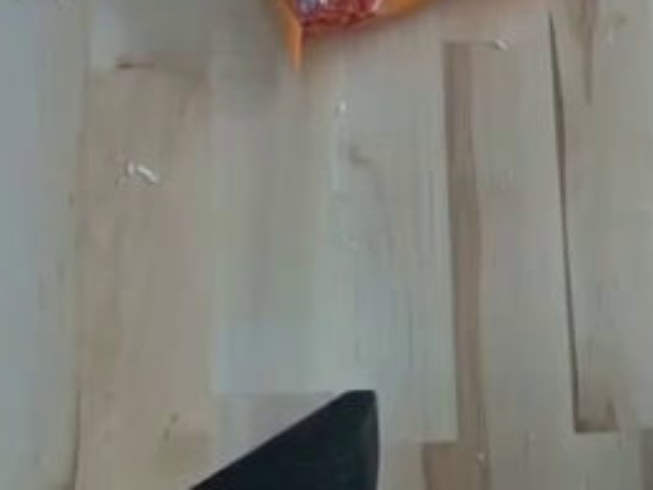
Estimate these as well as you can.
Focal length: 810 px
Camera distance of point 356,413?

10.0 centimetres.

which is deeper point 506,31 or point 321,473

Point 506,31.

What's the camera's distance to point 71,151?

32.3 centimetres.

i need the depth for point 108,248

31.5 centimetres.

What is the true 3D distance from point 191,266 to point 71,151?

6.0 centimetres.

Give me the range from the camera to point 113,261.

31.4 centimetres.

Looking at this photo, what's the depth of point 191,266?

31.2 centimetres.

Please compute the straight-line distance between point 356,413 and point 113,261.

22.8 centimetres.

